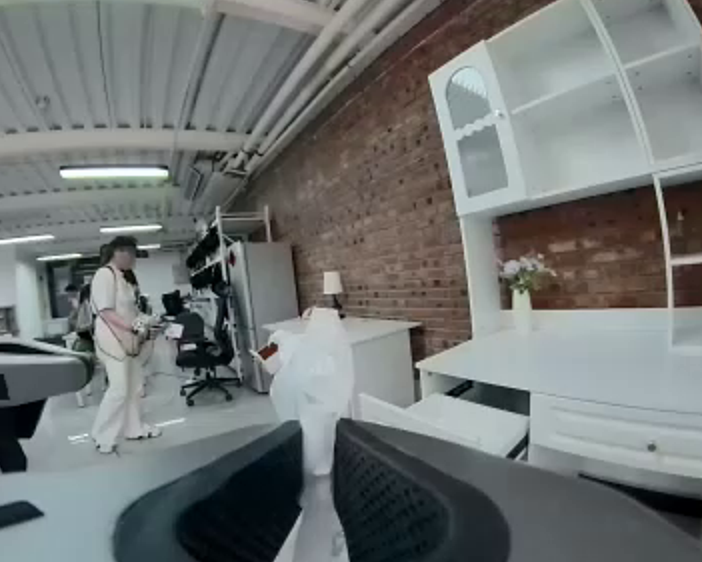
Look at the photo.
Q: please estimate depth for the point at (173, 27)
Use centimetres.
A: About 149.0 centimetres from the camera.
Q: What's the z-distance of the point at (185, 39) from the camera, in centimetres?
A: Around 163.8 centimetres.
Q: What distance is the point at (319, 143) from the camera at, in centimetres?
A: Roughly 251.0 centimetres from the viewpoint.
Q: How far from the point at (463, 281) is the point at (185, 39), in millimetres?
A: About 2492 millimetres.
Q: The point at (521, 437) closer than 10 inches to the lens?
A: nope
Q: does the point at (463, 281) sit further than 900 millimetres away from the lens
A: yep
